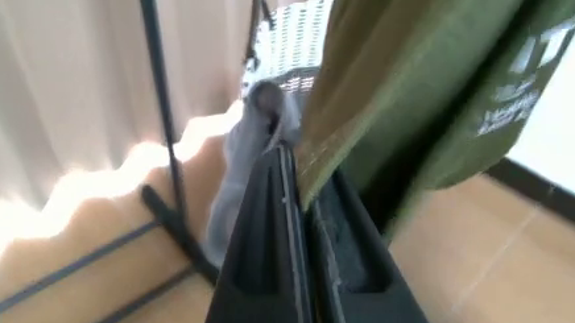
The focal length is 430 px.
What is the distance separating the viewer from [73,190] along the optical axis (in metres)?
1.016

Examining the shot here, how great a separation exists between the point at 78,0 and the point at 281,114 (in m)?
0.520

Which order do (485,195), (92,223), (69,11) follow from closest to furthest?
(69,11), (92,223), (485,195)

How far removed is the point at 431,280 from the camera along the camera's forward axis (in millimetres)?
950

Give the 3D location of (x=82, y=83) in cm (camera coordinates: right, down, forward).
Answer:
(-43.4, -16.4, 88.9)

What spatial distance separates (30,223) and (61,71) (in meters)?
0.370

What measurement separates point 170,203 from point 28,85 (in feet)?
1.318

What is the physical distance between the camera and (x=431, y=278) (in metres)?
0.953

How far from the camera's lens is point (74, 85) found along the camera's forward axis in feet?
2.881

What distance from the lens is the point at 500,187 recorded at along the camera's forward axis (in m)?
1.180

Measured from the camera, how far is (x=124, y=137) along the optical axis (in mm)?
1050

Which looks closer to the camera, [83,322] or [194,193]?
[83,322]

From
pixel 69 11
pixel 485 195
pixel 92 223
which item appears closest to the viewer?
pixel 69 11

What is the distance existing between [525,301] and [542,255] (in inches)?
5.85

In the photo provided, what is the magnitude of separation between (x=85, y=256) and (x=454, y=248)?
2.764 feet

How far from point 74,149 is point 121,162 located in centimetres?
14.0

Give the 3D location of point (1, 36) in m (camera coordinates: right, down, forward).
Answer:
(-0.503, -0.221, 0.734)

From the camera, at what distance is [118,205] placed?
103.8 centimetres

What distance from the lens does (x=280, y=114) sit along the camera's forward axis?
1.814 ft

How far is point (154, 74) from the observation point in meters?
0.675

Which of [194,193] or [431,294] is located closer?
[431,294]

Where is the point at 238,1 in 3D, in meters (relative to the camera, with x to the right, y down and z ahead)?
(-0.129, -0.403, 1.103)
